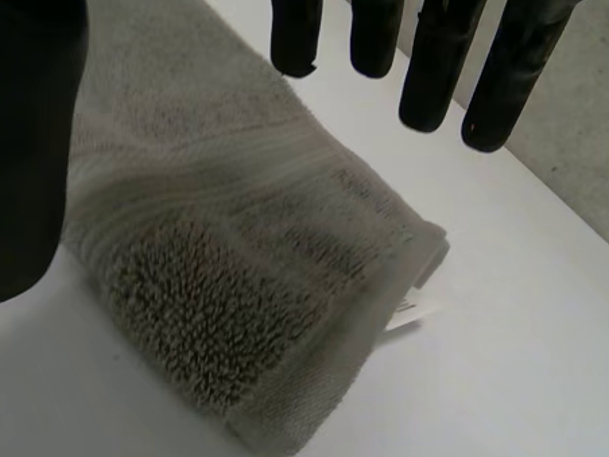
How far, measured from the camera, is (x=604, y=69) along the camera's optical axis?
0.551 m

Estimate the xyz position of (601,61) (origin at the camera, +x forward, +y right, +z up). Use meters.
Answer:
(0.550, 0.300, 0.169)

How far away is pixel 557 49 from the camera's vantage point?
1.851 ft

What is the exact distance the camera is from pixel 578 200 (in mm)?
598

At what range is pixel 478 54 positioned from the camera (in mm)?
597

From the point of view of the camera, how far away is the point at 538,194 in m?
0.557

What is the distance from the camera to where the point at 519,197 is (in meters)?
0.513

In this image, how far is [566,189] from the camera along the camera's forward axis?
0.600 m

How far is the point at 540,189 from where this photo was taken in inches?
22.87

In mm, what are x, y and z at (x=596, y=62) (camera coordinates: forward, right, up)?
(552, 296, 168)

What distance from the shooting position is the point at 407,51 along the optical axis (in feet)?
2.058
